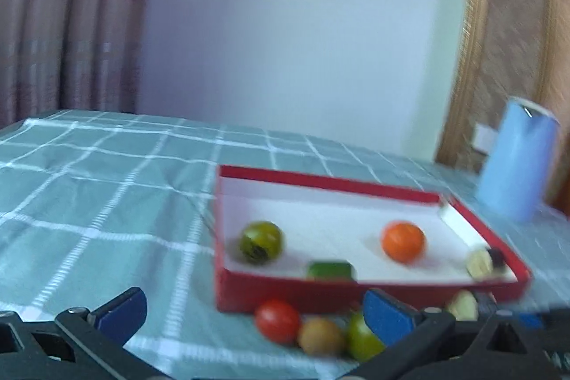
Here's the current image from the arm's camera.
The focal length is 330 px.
Not the pixel distance, the real one: how far is the tray at pixel (327, 219) from the red tomato at pixel (278, 320)? Reply in plain English.
Answer: From the tray at pixel (327, 219) to the red tomato at pixel (278, 320) it is 7.4 inches.
For a two-finger grasp, how wide is the red tomato at pixel (278, 320)? Reply in plain English.
Answer: The estimated width of the red tomato at pixel (278, 320) is 1.1 inches.
Depth of the brown fruit at pixel (322, 338) from the viewer? Reply in plain English.
Answer: Along the camera's viewing axis, the brown fruit at pixel (322, 338) is 6.9 inches out.
Need depth of the tray at pixel (327, 219) from the camera. Reply in plain English.
Answer: From where the picture was taken, the tray at pixel (327, 219) is about 13.9 inches away.
